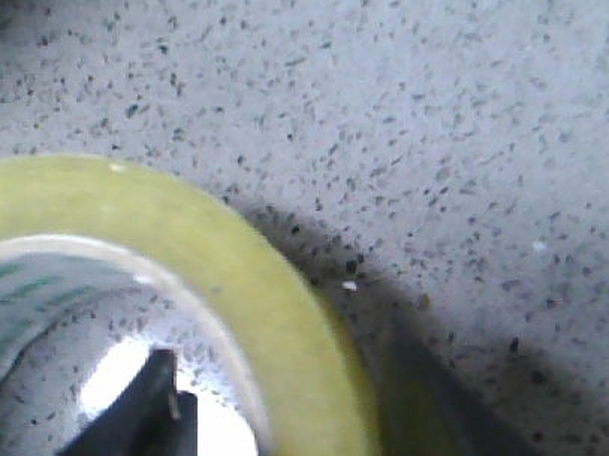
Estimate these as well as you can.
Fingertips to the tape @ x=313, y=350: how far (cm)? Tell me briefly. Something like 0.9 centimeters.
